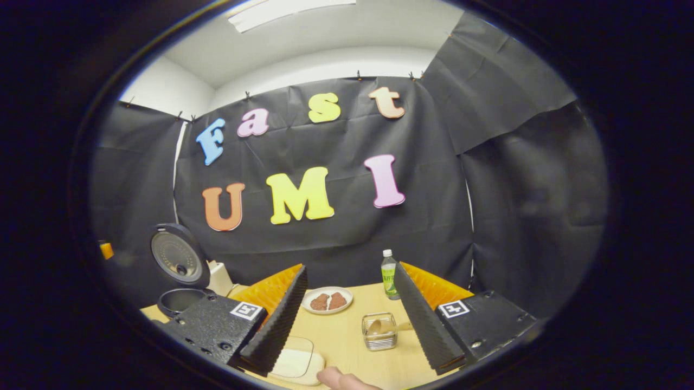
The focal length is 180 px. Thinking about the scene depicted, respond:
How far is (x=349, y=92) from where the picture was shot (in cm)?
92.1

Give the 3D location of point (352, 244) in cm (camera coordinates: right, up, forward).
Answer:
(2.7, -26.5, 85.0)

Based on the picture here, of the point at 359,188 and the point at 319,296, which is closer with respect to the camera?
the point at 319,296

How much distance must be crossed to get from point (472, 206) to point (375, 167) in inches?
23.03

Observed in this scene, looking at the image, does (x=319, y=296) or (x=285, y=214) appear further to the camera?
(x=285, y=214)

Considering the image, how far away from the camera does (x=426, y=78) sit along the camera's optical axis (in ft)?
2.636

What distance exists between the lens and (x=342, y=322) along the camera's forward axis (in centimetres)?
41.1

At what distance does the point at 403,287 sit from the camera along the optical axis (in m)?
0.115

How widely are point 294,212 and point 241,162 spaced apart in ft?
1.574

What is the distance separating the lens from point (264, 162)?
887mm

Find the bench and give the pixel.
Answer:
[347, 336]

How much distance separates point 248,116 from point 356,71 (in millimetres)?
843

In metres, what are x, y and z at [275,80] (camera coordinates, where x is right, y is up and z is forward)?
(-0.552, 1.022, 0.942)

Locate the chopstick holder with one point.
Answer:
(380, 331)

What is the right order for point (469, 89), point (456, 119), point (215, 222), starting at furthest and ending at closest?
point (215, 222) → point (456, 119) → point (469, 89)

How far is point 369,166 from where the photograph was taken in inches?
34.72

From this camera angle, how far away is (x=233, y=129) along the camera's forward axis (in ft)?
2.852

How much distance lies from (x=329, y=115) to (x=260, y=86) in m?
0.717

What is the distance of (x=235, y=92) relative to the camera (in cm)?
114.6

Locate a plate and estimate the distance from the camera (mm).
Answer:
(327,300), 558 mm
